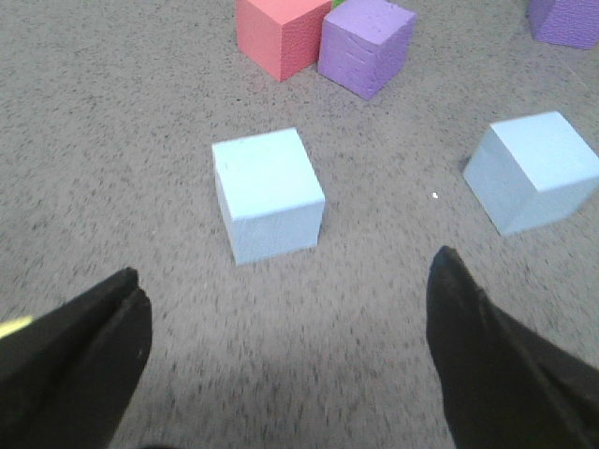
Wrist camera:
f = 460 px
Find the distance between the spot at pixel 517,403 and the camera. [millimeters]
76mm.
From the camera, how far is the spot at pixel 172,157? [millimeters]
368mm.
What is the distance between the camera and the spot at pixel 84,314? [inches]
3.2in.
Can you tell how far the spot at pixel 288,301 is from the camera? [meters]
0.306m.
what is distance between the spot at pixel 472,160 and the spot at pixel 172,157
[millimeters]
236mm.
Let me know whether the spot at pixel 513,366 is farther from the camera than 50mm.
Yes.
